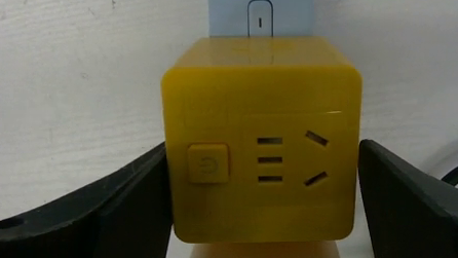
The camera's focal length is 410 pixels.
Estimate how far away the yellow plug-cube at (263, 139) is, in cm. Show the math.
Actual span ≈ 5.7 cm
Edges: (165, 141), (357, 138)
Apparent span = √((357 − 165)² + (141 − 138)²) = 192 px
Distance from the camera = focal length × actual span ÷ apparent span = 410 × 5.7 ÷ 192 = 12.2 cm
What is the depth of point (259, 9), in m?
0.168
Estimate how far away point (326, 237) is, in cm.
12.9
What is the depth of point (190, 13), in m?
0.197
